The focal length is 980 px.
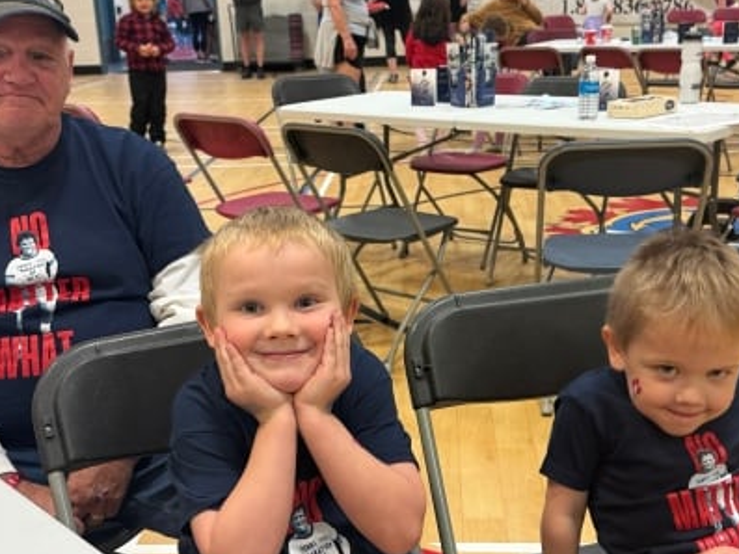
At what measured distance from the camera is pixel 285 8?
1621 centimetres

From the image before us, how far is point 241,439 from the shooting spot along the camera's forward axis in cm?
138

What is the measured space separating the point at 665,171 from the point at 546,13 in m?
13.0

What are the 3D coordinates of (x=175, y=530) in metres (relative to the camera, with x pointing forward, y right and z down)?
(1.83, -0.36, 0.48)

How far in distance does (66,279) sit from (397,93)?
3812 millimetres

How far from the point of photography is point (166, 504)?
73.5 inches

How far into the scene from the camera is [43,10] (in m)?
1.88

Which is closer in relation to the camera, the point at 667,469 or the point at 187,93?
the point at 667,469

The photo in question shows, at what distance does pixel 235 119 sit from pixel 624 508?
9.79ft

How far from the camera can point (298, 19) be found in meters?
16.0

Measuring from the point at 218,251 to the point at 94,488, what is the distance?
2.20ft

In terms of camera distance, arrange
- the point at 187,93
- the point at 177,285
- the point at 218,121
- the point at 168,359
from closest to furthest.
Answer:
the point at 168,359 → the point at 177,285 → the point at 218,121 → the point at 187,93

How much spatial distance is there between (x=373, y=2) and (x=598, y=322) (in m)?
10.5

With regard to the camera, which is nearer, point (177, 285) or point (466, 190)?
point (177, 285)

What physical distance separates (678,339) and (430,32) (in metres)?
6.80

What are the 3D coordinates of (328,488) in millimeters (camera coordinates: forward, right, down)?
(1369, -57, 297)

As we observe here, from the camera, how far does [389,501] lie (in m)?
1.30

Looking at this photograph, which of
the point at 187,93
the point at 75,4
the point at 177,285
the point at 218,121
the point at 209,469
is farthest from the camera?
the point at 75,4

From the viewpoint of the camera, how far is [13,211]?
6.26 feet

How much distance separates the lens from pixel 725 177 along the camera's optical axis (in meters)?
7.43

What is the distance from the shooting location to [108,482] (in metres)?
1.83

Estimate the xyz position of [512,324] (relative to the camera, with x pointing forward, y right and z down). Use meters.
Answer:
(1.75, 0.26, 0.09)

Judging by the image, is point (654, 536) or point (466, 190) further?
point (466, 190)
